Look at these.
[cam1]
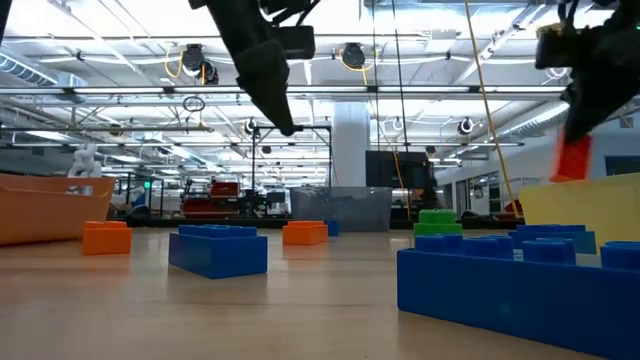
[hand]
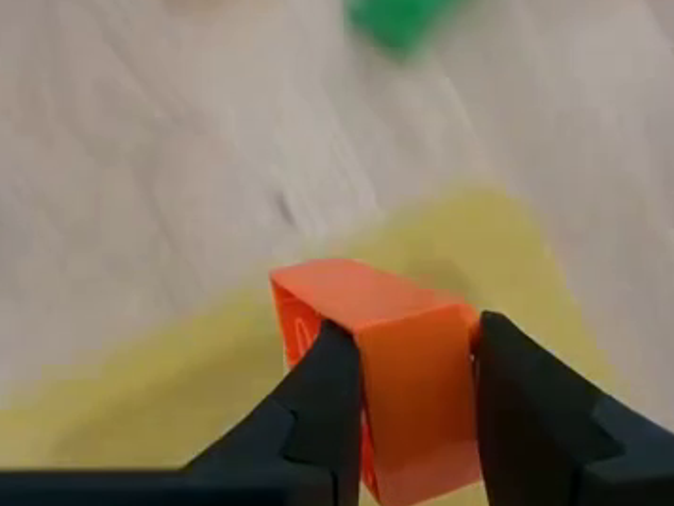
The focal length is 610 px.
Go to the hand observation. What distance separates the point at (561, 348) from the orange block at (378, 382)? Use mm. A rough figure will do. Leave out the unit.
163
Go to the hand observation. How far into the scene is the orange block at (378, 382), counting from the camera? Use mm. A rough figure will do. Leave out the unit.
89
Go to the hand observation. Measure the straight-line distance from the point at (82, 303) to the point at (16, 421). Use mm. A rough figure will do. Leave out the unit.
47
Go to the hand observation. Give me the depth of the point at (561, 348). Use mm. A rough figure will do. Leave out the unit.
230
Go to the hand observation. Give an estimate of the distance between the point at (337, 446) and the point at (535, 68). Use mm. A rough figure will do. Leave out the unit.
224
